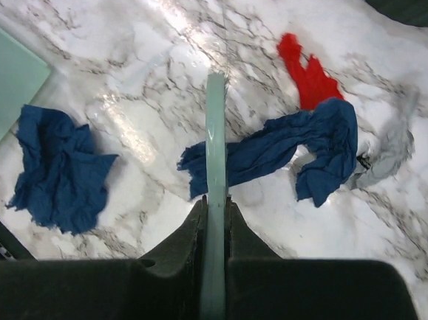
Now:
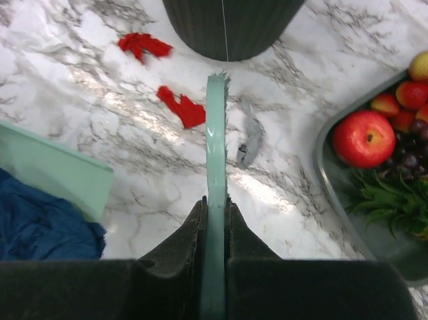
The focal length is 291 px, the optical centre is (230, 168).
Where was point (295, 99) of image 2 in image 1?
out of view
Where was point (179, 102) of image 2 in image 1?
[304, 67]
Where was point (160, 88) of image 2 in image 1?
[285, 35]
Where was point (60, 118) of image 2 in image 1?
[128, 40]
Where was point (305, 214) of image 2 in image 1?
[420, 276]
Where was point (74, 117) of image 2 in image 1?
[147, 45]
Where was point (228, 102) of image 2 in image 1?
[377, 87]
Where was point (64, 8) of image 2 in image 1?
out of view
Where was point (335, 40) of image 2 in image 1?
out of view
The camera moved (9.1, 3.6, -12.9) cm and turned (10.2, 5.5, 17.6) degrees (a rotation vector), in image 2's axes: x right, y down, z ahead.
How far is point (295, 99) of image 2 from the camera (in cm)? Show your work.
Match in image 1: out of view, so can't triangulate
Estimated depth ≈ 43.3 cm
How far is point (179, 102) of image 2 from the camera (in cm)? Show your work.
Match in image 1: (304, 67)
Lens distortion: small
With the camera's turn undone = (304, 67) rotated by (-10.2, -5.5, -17.6) degrees = (248, 110)
Shift in x = 248 - 179 = 69 px
Pixels from centre = 248 - 230 = 18 px
Depth = (focal length · move right - pixels from centre · move ahead) / shift = (291 · 9.1 - 18 · (-12.9)) / 69 = (2648.1 - (-232.2)) / 69 = 2880.3 / 69 = 41.7 cm
